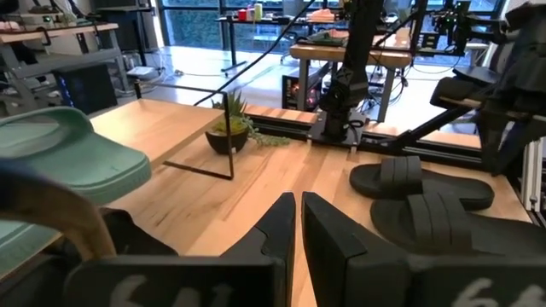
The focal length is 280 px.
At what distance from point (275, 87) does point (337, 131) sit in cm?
294.5

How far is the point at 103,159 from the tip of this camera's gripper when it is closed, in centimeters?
27.5

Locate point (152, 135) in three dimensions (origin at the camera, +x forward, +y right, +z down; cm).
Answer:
(40.9, -18.2, -3.1)

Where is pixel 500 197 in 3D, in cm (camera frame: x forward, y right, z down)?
(51.4, 42.4, 7.8)

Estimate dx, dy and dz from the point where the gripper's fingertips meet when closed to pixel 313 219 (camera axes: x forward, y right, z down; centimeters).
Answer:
(-2.7, 0.1, 0.0)

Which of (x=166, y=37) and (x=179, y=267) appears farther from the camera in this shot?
(x=166, y=37)

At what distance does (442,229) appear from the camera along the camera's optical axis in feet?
1.241

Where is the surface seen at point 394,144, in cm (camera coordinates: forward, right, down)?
(64.4, 28.0, -2.7)

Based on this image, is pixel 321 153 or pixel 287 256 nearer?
pixel 287 256

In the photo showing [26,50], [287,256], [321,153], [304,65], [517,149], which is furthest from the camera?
[26,50]

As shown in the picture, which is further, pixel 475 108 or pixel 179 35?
pixel 179 35

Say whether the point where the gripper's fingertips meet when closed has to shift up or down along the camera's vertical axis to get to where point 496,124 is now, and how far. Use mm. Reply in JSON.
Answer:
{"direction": "up", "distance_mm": 58}

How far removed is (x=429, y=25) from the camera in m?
1.989

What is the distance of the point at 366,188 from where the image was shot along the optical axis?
50.7 cm

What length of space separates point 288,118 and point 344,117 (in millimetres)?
226

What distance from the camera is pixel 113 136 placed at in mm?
402

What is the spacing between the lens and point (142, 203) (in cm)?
50.3

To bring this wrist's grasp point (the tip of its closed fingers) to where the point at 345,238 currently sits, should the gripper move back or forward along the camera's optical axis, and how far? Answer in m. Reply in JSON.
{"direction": "back", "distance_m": 0.043}

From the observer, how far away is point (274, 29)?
179.18 inches

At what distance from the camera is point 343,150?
67.0 centimetres

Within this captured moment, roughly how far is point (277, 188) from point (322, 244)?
0.468m

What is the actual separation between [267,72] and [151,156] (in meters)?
3.981

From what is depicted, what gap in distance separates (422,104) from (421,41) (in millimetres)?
960

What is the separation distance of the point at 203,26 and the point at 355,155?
497.8cm

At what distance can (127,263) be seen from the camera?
0.035 metres

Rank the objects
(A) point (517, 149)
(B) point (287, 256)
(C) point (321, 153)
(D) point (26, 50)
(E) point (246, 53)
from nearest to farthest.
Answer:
(B) point (287, 256), (A) point (517, 149), (C) point (321, 153), (D) point (26, 50), (E) point (246, 53)

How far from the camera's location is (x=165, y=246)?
1.249 feet
